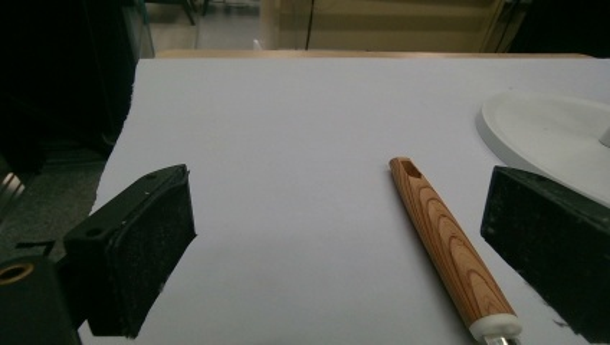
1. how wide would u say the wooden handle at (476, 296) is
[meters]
Side to side, the width of the wooden handle at (476, 296) is about 0.02 m.
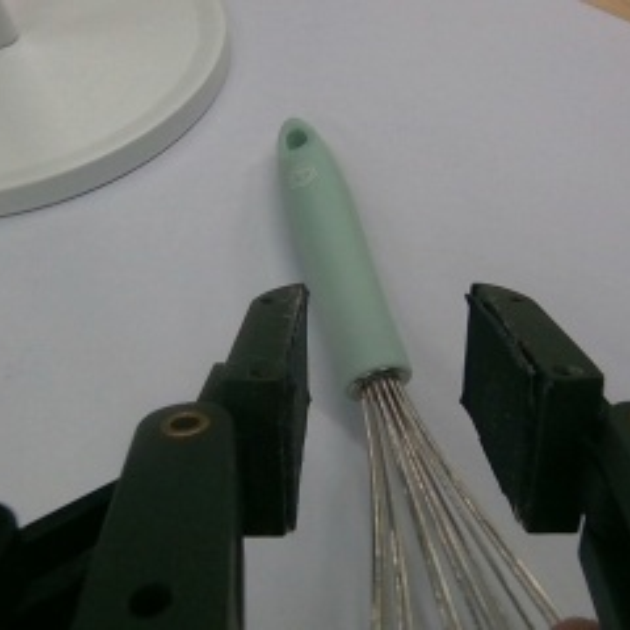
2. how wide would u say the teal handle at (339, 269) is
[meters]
Side to side, the width of the teal handle at (339, 269) is about 0.02 m.
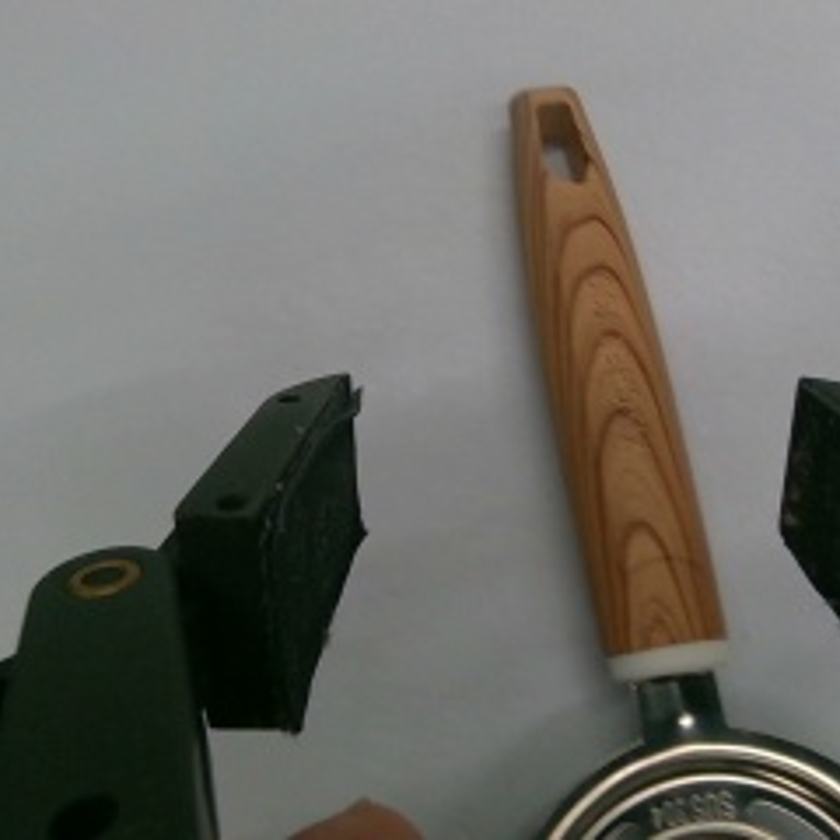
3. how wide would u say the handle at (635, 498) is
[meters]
Side to side, the width of the handle at (635, 498) is about 0.02 m.
